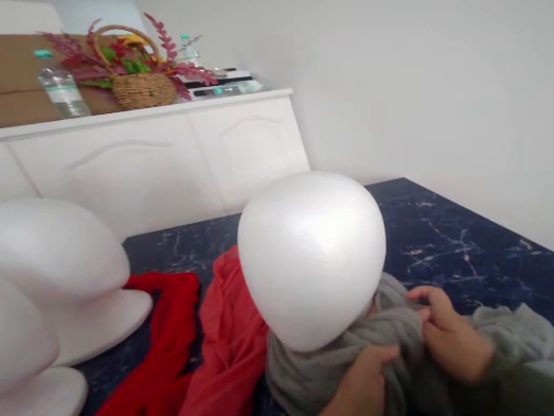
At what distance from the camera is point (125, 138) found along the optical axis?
0.962 metres

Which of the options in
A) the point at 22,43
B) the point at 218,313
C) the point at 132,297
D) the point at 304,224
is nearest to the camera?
the point at 304,224

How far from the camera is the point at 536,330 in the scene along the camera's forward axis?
1.179 ft

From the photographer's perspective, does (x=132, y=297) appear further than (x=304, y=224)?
Yes

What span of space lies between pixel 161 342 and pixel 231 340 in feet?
0.388

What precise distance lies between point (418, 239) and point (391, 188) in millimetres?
338

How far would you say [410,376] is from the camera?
336 mm

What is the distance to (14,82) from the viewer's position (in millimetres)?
840

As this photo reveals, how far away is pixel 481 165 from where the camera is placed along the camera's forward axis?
1575mm

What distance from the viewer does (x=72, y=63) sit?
0.873 meters

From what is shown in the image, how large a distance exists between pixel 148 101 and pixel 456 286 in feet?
2.990

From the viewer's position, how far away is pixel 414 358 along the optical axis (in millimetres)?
335

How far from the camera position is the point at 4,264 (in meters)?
0.474

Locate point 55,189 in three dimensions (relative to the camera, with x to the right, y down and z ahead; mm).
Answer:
(-532, -74, 932)

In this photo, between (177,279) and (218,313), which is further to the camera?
(177,279)

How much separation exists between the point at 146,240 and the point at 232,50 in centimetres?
125.3

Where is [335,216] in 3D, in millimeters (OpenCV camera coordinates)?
(60, 10, 343)

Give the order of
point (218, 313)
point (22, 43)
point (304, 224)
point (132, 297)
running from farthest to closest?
point (22, 43) → point (132, 297) → point (218, 313) → point (304, 224)

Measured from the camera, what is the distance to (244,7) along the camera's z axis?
1.489 m

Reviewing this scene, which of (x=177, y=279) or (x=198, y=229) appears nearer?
(x=177, y=279)

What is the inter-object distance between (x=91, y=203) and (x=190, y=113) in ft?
1.364

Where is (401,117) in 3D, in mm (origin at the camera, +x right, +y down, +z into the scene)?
(656, -627, 1605)

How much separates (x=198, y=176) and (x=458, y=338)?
92.7 cm
